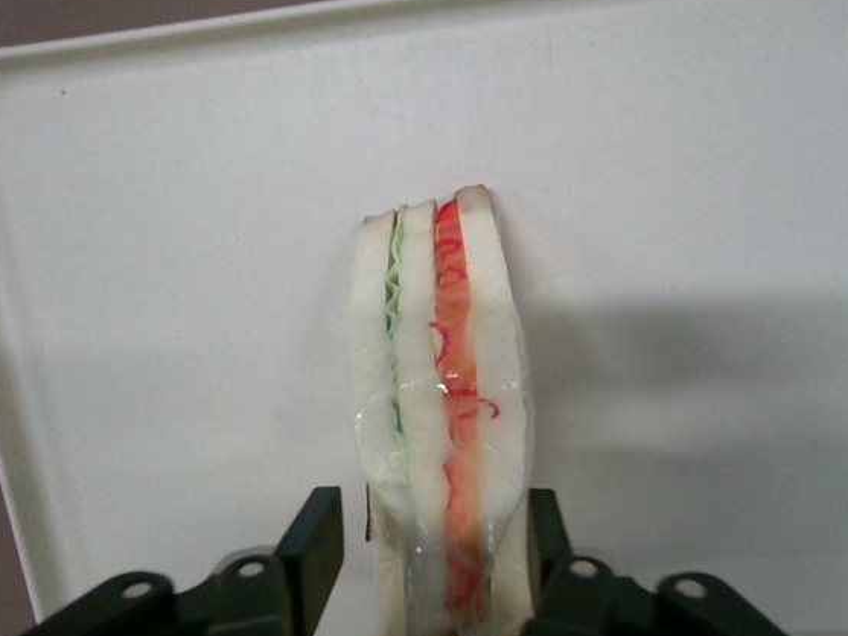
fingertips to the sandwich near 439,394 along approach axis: 5 millimetres
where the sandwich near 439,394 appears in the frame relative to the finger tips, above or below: above
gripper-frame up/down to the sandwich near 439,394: up by 33 millimetres
